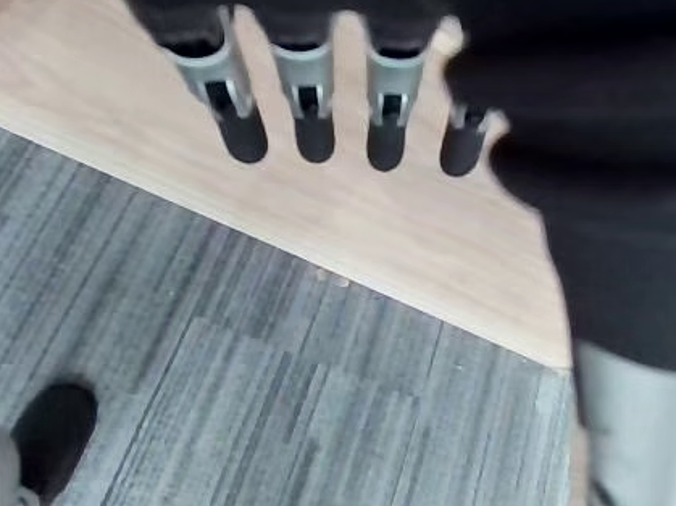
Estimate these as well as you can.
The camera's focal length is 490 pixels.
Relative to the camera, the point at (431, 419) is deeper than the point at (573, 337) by 565 mm.
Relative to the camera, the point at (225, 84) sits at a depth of 124 mm.
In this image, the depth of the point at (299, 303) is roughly 621 mm.
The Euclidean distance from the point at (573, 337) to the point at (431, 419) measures 608 mm.
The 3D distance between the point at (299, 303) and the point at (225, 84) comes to 509 mm.
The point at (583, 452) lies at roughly 683 mm from the camera.
